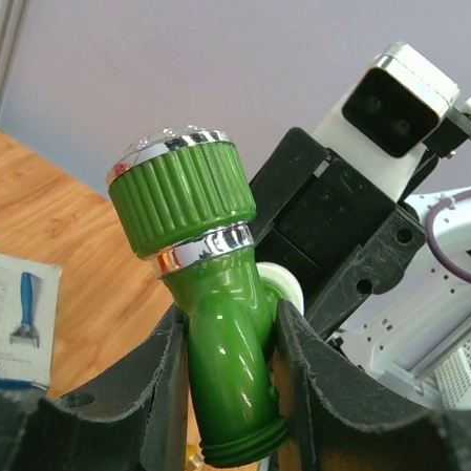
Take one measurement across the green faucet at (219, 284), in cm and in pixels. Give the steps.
Real span ≈ 8.7 cm
Edge pixels: (164, 129), (278, 447)
Span in pixels = √((278 - 164)² + (447 - 129)²) = 338 px
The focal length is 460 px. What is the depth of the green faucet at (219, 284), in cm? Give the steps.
Distance from the camera = focal length · real span / span in pixels = 460 · 8.7 / 338 = 11.8 cm
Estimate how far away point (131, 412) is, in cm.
6.2
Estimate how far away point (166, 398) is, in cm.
7.4
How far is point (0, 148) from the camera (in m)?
0.81
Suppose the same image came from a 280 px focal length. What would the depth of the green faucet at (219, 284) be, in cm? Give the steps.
Distance from the camera = focal length · real span / span in pixels = 280 · 8.7 / 338 = 7.2 cm
